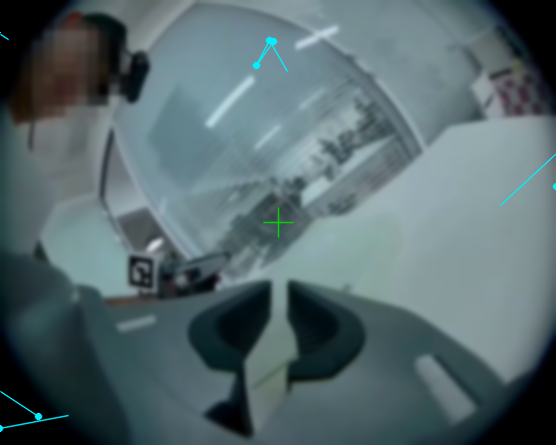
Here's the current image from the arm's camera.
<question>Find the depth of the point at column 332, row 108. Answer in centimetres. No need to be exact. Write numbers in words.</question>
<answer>Thirty-four centimetres.</answer>
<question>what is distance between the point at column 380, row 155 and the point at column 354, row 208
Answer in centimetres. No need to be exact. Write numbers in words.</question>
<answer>Twenty-one centimetres.</answer>
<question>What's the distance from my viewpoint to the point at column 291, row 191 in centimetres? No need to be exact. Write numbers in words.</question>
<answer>Forty-seven centimetres.</answer>
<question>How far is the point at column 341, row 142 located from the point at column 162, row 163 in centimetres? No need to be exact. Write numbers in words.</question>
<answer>Seventy-eight centimetres.</answer>
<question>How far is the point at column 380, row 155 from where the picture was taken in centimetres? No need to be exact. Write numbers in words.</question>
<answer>Thirty-six centimetres.</answer>
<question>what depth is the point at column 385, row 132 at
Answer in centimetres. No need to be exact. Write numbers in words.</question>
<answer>Thirty-three centimetres.</answer>
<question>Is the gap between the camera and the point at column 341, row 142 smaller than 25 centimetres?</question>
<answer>No.</answer>
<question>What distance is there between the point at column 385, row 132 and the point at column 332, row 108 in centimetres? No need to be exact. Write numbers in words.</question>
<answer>Twenty centimetres.</answer>
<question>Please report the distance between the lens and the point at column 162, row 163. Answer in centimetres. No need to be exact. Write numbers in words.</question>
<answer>Forty-eight centimetres.</answer>
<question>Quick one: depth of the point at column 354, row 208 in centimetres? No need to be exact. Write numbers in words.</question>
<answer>Forty-four centimetres.</answer>
